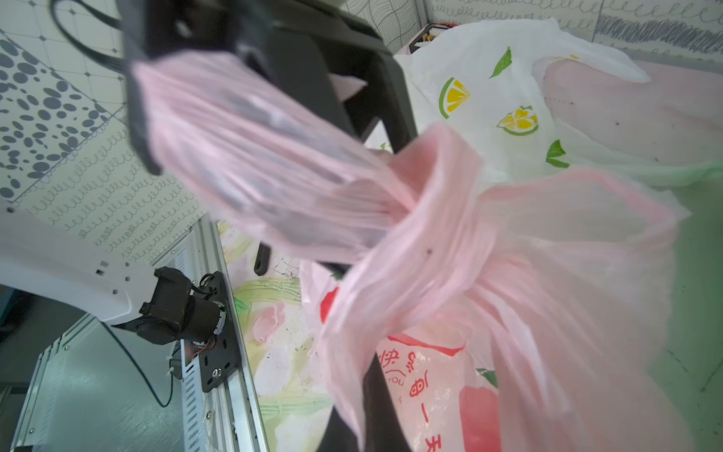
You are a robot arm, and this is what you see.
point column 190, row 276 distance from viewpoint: 0.56 metres.
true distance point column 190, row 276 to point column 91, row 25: 0.44 metres.
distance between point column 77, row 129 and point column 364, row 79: 0.62 metres.
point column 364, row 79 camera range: 0.11 metres.
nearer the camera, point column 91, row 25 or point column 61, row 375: Point column 91, row 25.
